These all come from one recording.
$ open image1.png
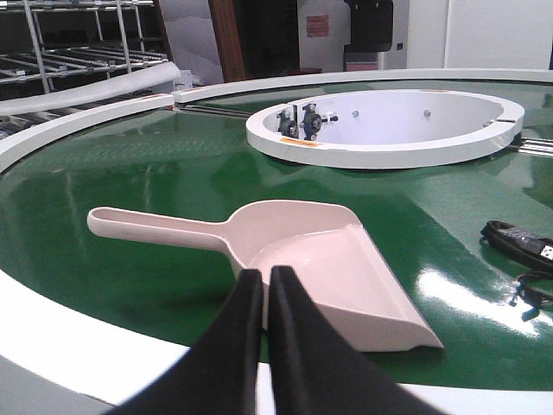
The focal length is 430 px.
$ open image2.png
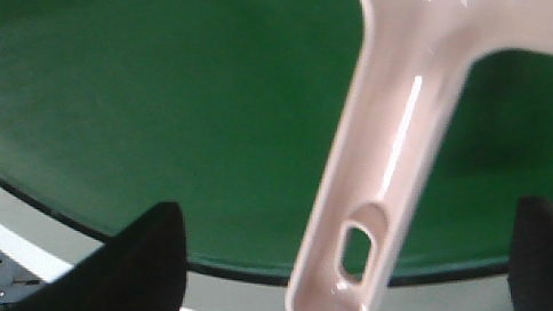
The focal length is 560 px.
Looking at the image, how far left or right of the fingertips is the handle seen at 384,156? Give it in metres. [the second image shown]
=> My estimate is 0.011m to the right.
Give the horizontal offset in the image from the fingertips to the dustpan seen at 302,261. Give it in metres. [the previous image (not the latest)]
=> That's 0.046m to the right.
